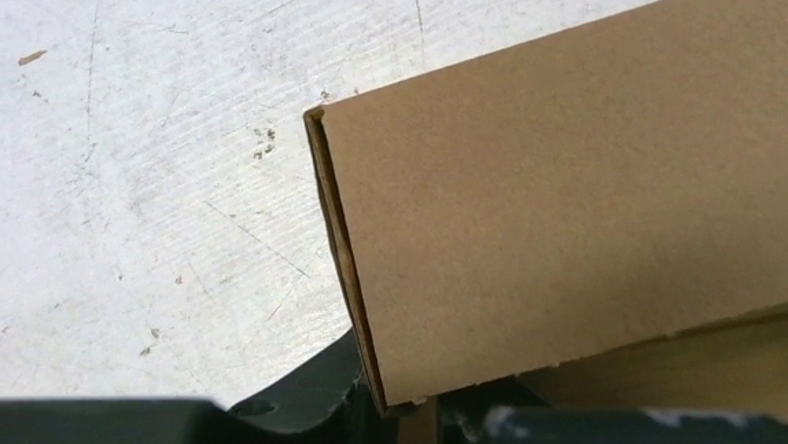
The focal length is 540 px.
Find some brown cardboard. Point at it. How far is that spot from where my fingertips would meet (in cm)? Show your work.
Where the fingertips would meet: pixel (418, 309), depth ≈ 14.9 cm
Brown cardboard: pixel (654, 171), depth ≈ 8.2 cm
Ahead = object depth - fingertip depth = 8.2 - 14.9 = -6.7 cm
Right of the fingertips ≈ 3.8 cm
Down from the fingertips ≈ -2.9 cm
Straight-line distance = √(ahead² + right² + down²) = √((-6.7)² + 3.8² + (-2.9)²) = 8.2 cm
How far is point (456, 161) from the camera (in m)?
0.084
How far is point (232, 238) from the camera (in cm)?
18.5
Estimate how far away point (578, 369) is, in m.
0.160
